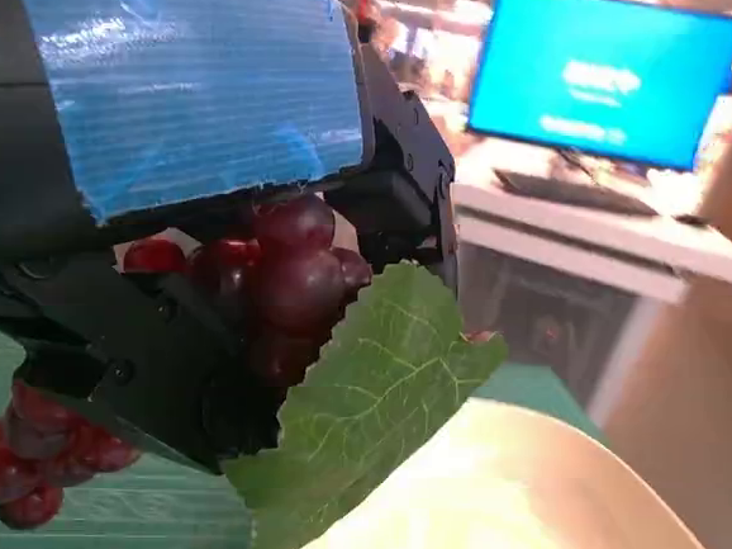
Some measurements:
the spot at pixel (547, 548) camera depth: 0.307 m
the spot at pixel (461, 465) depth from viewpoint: 0.347 m
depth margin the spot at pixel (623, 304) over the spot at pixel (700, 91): 0.336 m
